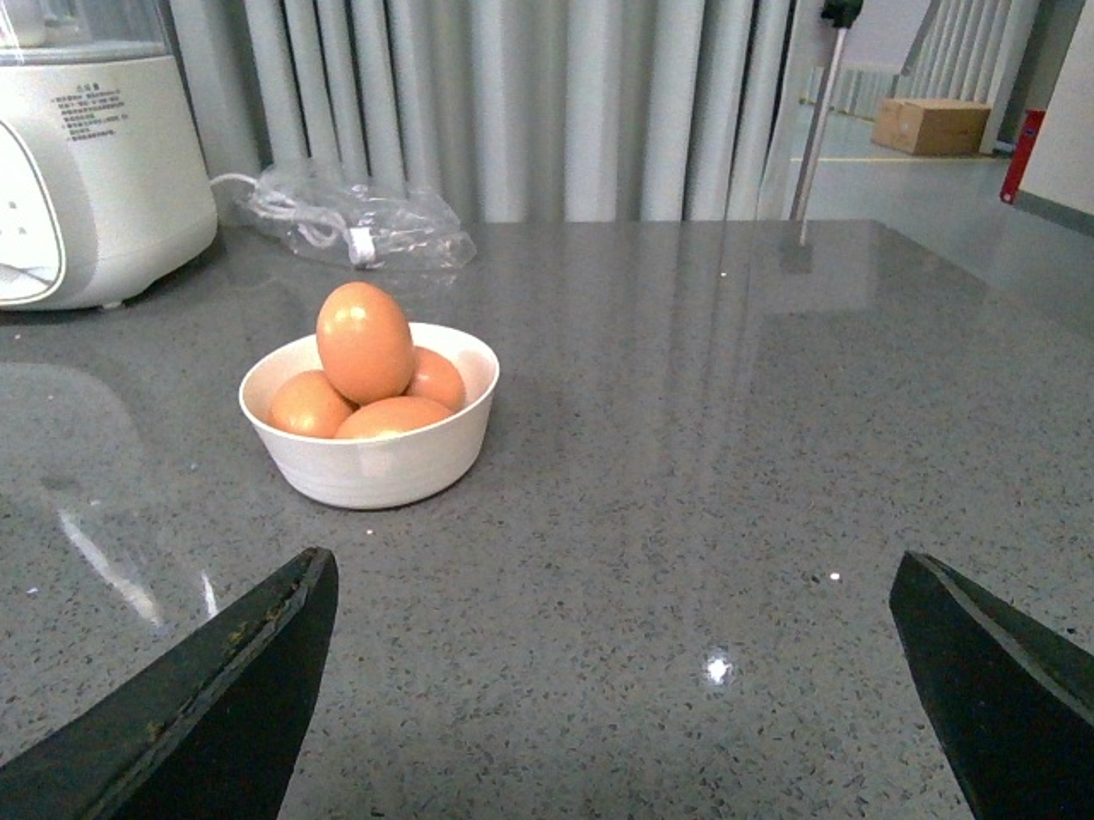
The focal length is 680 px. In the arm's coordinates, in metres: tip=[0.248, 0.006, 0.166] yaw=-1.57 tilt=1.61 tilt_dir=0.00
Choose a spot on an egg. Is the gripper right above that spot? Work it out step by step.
Egg: at (363, 342)
Where the gripper would land: below the image
Gap right in the image ≈ -0.091 m
Gap up in the image ≈ 0.203 m
Image right, in the arm's axes = (cos(yaw), sin(yaw)) = (cos(-1.57), sin(-1.57)) = (0.001, -1.000)
Image up, in the arm's axes = (-sin(yaw), cos(yaw)) = (1.000, 0.001)
Move = gap right · image right + gap up · image up = -0.091 · (0.001, -1.000) + 0.203 · (1.000, 0.001) = (0.203, 0.091) m
Goal = tip + move = (0.248, 0.006) + (0.203, 0.091) = (0.451, 0.097) m
Length of the move = √(0.203² + 0.091²) = 0.222 m
Lined up (within 0.02 m)? 0.222 ≥ 0.02, so no
